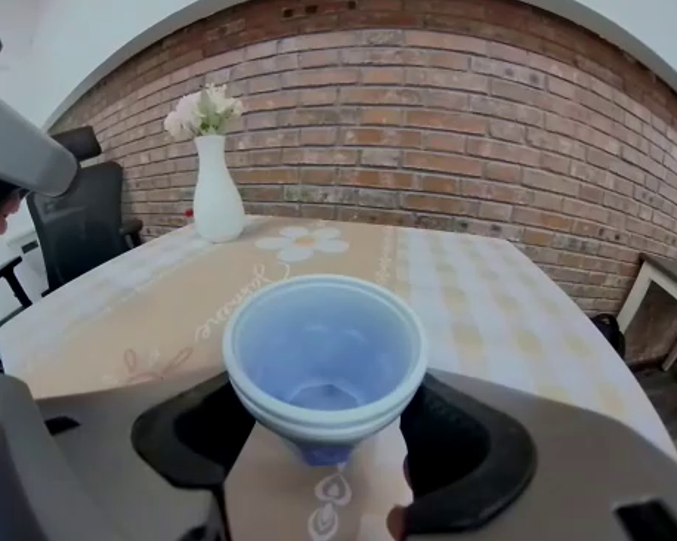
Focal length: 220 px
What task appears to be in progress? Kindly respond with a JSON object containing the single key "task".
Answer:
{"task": "holding a light blue cup with the gripper above the table"}
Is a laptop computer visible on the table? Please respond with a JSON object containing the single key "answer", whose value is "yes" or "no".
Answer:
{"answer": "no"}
How much more depth does the surface at [336, 250] have than the little blue container at [321, 358]? Give it in centimeters.
Answer:
approx. 28.2 centimeters
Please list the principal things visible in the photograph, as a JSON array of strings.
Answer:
["cup", "gripper", "table", "tablecloth", "vase", "flowers", "office chair", "brick wall"]
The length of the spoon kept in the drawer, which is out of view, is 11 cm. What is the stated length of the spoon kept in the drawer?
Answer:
11 cm
